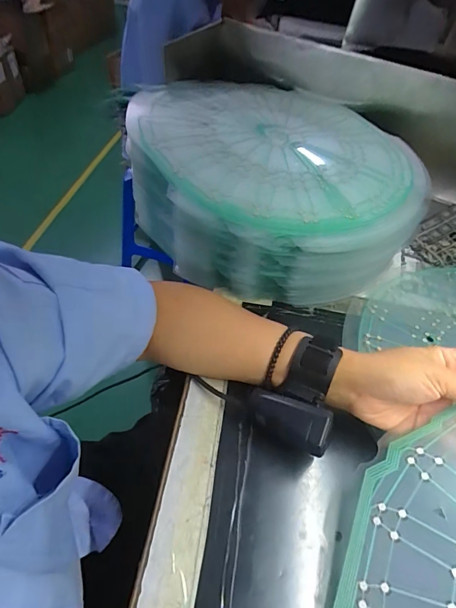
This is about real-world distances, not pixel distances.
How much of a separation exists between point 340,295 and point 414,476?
22.1cm

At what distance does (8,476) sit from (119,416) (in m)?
0.646

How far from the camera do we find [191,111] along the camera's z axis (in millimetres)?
480

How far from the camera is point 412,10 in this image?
3.008 ft

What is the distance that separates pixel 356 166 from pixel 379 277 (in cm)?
14.2

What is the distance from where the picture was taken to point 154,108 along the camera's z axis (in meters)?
0.460

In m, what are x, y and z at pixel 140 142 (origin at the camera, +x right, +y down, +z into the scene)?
(-0.098, -0.180, 0.411)

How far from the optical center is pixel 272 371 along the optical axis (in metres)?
0.321

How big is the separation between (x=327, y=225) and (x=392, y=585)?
0.299 m

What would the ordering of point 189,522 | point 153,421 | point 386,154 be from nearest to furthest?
point 189,522 → point 386,154 → point 153,421

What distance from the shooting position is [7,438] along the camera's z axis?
0.249 meters

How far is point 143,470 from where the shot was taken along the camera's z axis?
0.566 metres

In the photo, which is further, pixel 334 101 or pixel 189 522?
pixel 334 101

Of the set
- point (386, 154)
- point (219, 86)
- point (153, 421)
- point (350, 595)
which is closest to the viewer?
point (350, 595)

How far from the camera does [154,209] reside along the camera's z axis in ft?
1.437

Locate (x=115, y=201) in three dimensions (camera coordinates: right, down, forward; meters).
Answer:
(-0.456, -0.415, 1.490)

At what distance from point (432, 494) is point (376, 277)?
0.277m

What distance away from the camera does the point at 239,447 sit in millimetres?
320

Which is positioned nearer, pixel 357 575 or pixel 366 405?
pixel 357 575

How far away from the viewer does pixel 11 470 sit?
0.786 ft

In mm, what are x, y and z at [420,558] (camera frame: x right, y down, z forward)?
(128, 169, 244)

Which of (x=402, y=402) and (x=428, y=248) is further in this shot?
(x=428, y=248)

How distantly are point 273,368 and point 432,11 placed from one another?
112.5 centimetres
